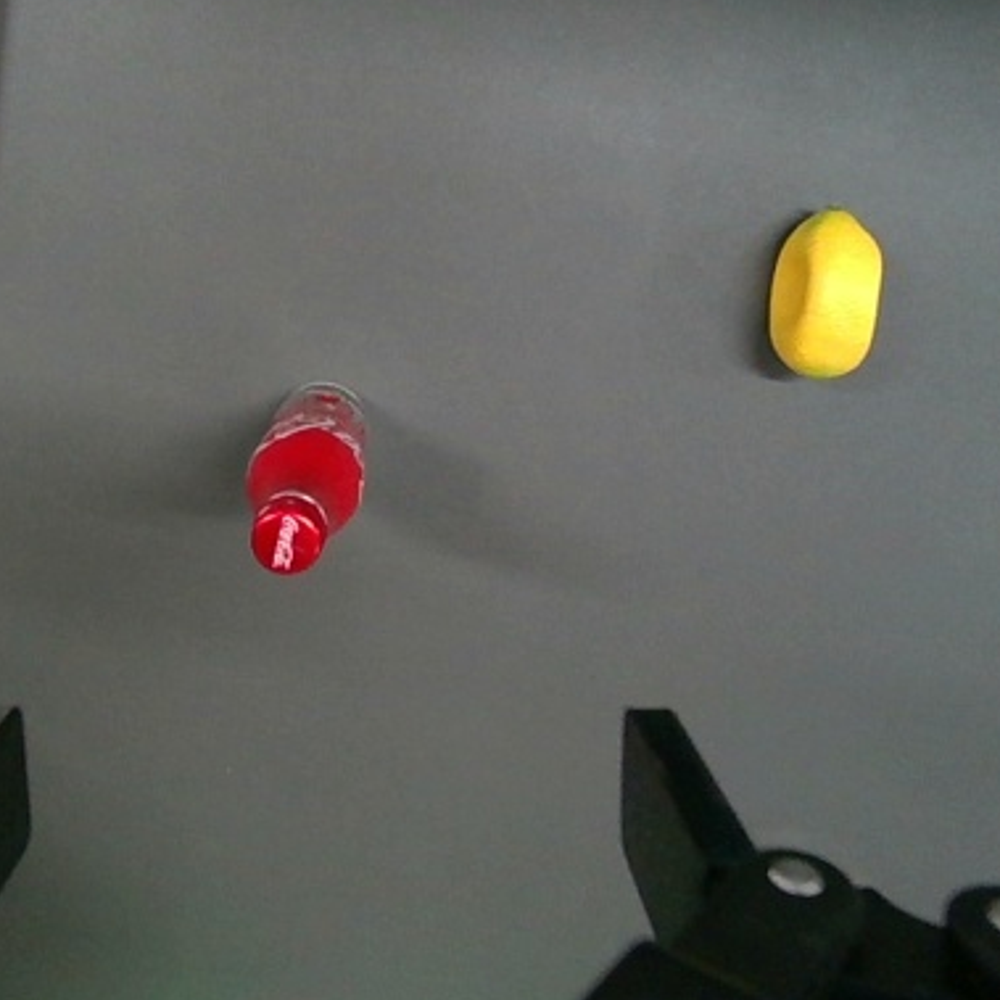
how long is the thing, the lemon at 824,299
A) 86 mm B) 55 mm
A
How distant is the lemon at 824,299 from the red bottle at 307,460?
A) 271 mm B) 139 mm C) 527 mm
A
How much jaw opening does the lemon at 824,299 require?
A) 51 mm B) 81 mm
A
